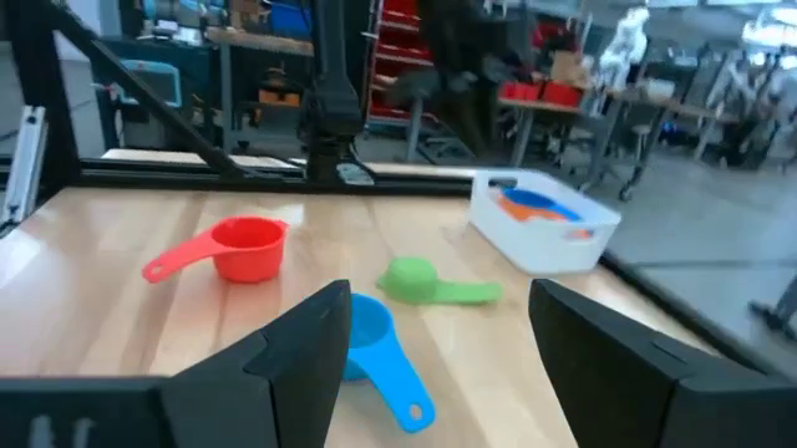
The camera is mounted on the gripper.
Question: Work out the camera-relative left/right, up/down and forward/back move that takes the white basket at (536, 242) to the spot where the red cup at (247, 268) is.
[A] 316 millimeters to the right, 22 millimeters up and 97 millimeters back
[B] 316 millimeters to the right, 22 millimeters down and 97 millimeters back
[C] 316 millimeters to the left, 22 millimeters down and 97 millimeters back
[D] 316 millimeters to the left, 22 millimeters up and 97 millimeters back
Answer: [C]

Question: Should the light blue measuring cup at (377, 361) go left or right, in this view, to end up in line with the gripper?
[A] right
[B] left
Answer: [A]

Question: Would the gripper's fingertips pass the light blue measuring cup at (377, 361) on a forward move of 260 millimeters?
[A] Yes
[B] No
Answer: [A]

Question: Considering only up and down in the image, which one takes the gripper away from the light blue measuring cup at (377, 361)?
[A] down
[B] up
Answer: [B]

